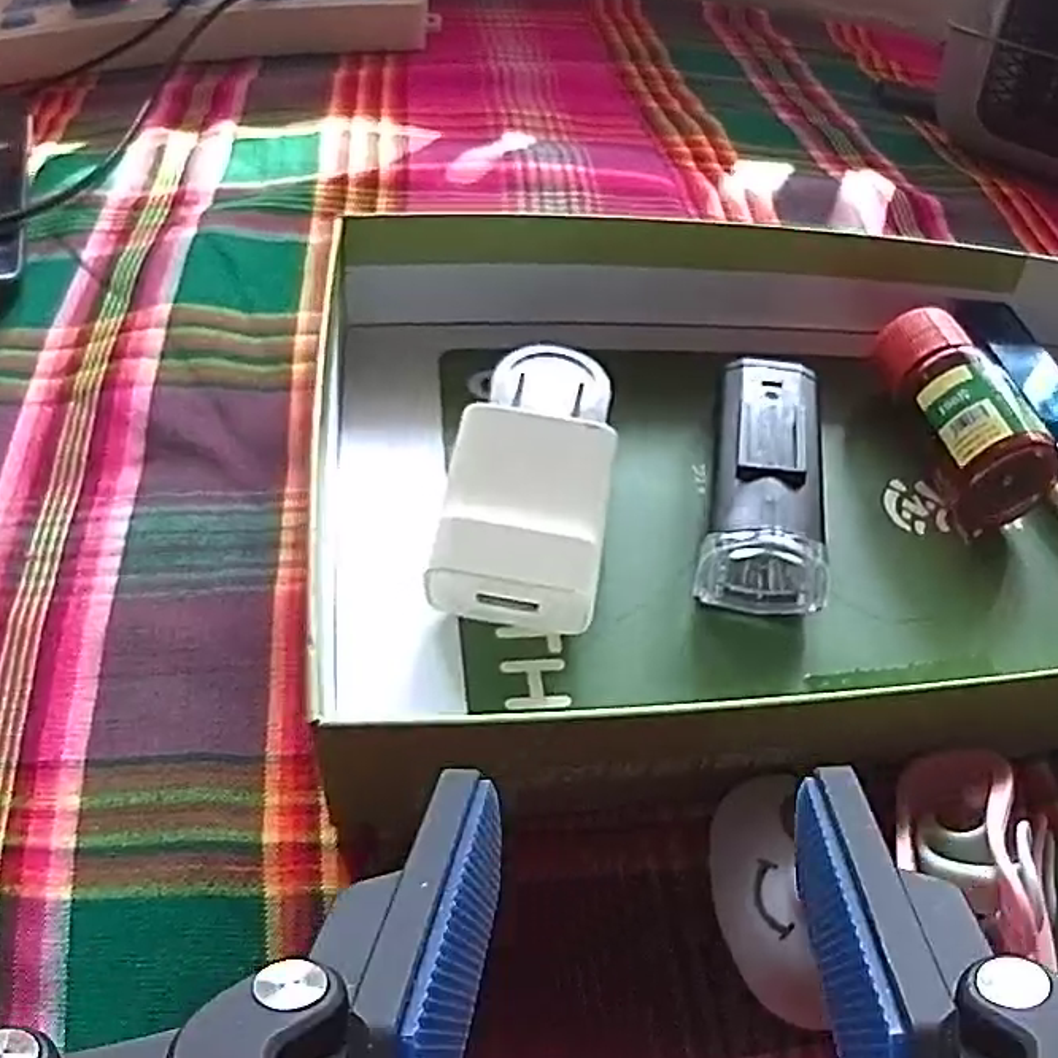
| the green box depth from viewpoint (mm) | 160 |
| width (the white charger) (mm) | 32 |
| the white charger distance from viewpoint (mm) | 190 |
